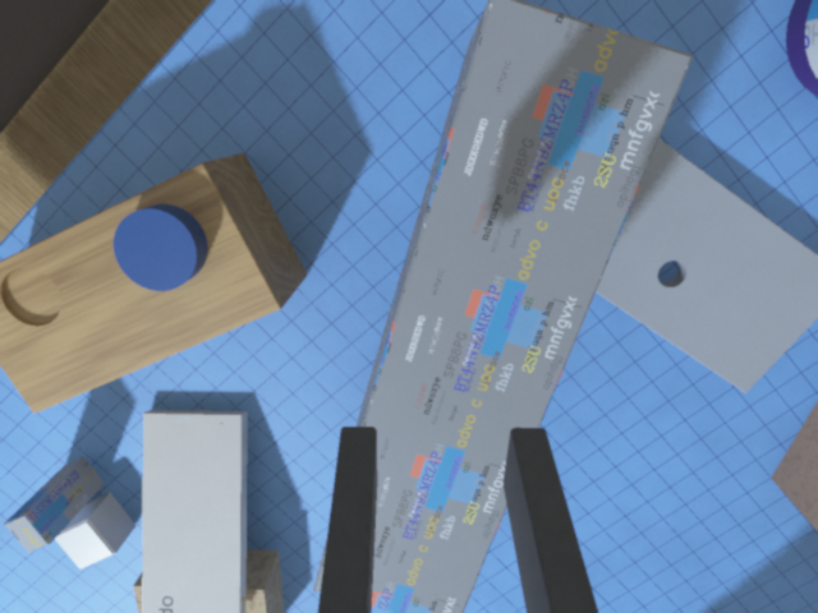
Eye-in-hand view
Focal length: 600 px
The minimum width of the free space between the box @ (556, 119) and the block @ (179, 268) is 0.046 meters.
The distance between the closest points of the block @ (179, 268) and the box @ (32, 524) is 0.059 meters.
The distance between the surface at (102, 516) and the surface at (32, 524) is 0.045 meters.
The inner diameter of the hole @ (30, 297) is 0.027 meters.
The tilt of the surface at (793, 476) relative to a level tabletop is 90°.
